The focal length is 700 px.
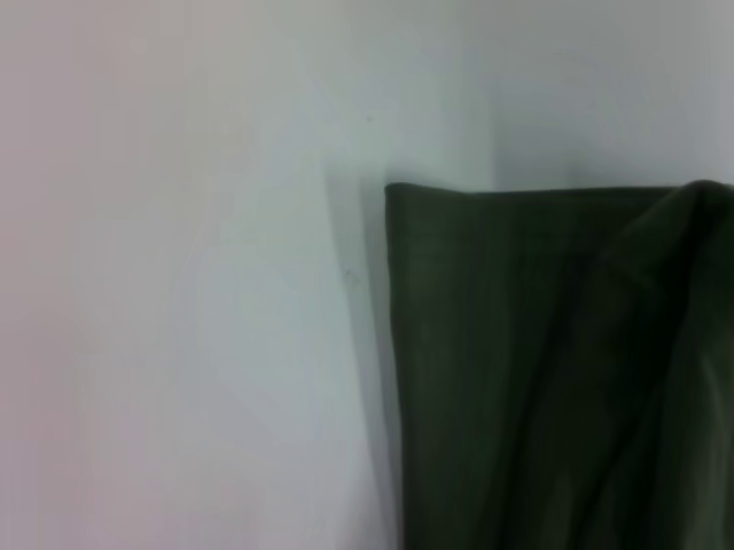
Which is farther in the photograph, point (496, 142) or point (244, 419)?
point (496, 142)

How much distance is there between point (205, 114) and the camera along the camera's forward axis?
0.603ft

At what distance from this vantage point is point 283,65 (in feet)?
0.64

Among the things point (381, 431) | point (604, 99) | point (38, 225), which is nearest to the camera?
point (38, 225)

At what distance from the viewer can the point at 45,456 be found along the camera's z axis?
158mm

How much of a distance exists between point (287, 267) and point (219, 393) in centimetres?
3.7

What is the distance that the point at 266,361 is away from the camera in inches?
7.15

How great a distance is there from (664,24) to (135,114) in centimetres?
19.6

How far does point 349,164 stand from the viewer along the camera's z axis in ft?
0.65

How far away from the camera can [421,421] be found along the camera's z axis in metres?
0.20

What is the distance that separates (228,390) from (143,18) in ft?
0.32

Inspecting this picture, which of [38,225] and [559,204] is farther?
[559,204]

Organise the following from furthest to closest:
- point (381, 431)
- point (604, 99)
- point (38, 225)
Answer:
point (604, 99)
point (381, 431)
point (38, 225)

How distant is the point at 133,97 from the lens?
17.7 cm

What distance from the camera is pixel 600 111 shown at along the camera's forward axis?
0.793 ft

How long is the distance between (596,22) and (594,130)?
0.130 feet

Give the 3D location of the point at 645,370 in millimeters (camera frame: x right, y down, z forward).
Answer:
(87, 28, 214)

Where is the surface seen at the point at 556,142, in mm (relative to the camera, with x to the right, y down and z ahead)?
(65, -45, 232)

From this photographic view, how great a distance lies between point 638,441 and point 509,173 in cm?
9.0

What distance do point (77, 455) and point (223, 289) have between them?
5.1 centimetres

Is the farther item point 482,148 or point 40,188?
point 482,148

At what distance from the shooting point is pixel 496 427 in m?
0.21

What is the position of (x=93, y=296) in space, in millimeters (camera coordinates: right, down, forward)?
(-63, 4, 166)
